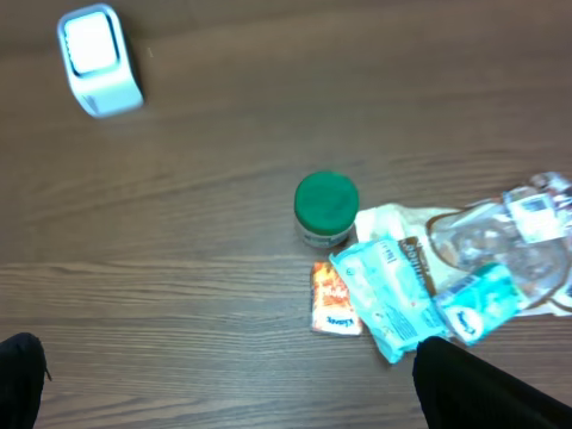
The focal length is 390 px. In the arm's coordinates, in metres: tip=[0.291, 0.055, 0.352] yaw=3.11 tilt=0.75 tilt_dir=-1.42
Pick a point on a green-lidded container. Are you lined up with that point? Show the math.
Green-lidded container: at (327, 201)
Going straight down, the gripper lands at: (284, 339)
Offset right in the image ~ 0.049 m
Offset up in the image ~ 0.134 m
Image right, in the arm's axes = (cos(yaw), sin(yaw)) = (cos(3.11), sin(3.11)) = (-1.000, 0.032)
Image up, in the arm's axes = (-sin(yaw), cos(yaw)) = (-0.032, -1.000)
Move = offset right * image right + offset up * image up = 0.049 * (-1.000, 0.032) + 0.134 * (-0.032, -1.000) = (-0.053, -0.132) m
Goal = tip + move = (0.291, 0.055) + (-0.053, -0.132) = (0.238, -0.077) m
Distance to move = sqrt((-0.053)**2 + (-0.132)**2) = 0.142 m
Lined up (within 0.02 m)? 0.142 >= 0.02, so no
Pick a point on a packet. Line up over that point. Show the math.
Packet: at (391, 299)
Going straight down, the gripper lands at: (284, 339)
Offset right in the image ~ 0.111 m
Offset up in the image ~ 0.040 m
Image right, in the arm's axes = (cos(yaw), sin(yaw)) = (cos(3.11), sin(3.11)) = (-1.000, 0.032)
Image up, in the arm's axes = (-sin(yaw), cos(yaw)) = (-0.032, -1.000)
Move = offset right * image right + offset up * image up = 0.111 * (-1.000, 0.032) + 0.040 * (-0.032, -1.000) = (-0.112, -0.036) m
Goal = tip + move = (0.291, 0.055) + (-0.112, -0.036) = (0.179, 0.019) m
Distance to move = sqrt((-0.112)**2 + (-0.036)**2) = 0.118 m
Lined up before the move (within 0.02 m)? 0.118 >= 0.02, so no
